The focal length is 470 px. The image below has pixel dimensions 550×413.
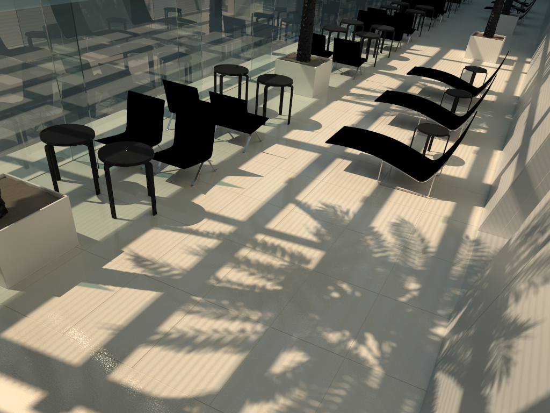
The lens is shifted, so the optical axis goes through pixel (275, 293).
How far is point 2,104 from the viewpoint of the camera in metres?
5.94

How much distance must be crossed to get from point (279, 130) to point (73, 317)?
5.85 metres

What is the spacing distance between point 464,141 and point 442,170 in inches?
67.3

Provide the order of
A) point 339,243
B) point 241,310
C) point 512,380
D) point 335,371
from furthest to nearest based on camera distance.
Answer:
point 339,243 > point 241,310 > point 335,371 > point 512,380

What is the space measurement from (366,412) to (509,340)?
1.46 m

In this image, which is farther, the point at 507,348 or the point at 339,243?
the point at 339,243

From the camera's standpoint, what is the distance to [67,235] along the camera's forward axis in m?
5.37

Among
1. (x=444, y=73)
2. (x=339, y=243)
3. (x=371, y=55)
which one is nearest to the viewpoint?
(x=339, y=243)

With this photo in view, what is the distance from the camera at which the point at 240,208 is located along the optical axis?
657 centimetres

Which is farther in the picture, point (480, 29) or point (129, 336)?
point (480, 29)

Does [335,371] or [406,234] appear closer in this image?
[335,371]

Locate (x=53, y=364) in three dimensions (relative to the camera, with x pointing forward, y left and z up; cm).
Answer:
(417, 197, -63)

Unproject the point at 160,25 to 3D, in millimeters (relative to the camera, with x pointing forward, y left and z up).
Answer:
(7961, 1940, 4554)

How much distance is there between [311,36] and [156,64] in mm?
4009

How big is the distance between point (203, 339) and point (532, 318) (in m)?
2.85

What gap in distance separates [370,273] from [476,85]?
9.90 meters

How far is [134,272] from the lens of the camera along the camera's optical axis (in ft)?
17.3

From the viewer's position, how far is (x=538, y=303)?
289cm

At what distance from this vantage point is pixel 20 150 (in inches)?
251

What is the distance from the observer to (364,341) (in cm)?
473

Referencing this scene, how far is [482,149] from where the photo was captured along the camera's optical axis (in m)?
9.06

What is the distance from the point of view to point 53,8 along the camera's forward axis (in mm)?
5893

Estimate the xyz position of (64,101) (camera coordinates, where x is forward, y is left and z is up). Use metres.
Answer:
(6.67, 3.00, 2.74)
